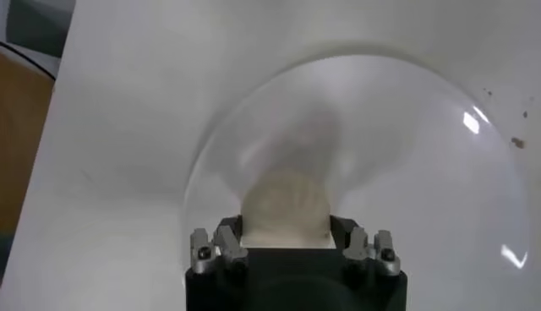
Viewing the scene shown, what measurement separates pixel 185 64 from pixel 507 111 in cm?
32.2

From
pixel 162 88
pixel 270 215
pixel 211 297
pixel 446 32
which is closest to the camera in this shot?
pixel 211 297

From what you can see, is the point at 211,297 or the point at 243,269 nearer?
the point at 211,297

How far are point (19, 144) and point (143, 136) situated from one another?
103.8 cm

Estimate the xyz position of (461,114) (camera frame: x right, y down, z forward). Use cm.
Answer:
(17.5, -3.9, 25.5)

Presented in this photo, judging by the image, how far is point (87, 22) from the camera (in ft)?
0.791

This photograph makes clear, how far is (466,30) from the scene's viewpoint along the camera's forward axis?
10.77 inches

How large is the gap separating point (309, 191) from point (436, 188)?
134 millimetres

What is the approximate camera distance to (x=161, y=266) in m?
0.250

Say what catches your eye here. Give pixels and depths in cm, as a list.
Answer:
- baozi [286, 199]: 22.9 cm

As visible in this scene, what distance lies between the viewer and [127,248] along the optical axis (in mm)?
247

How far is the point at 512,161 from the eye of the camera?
25.7 cm

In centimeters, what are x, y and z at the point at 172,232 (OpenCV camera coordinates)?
(-9.2, 6.9, 25.1)

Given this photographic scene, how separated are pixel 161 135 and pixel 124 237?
9.8 cm

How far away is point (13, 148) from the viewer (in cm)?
94.9

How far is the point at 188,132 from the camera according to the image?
0.251m

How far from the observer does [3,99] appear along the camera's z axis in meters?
0.941

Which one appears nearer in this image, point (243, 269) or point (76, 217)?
point (243, 269)
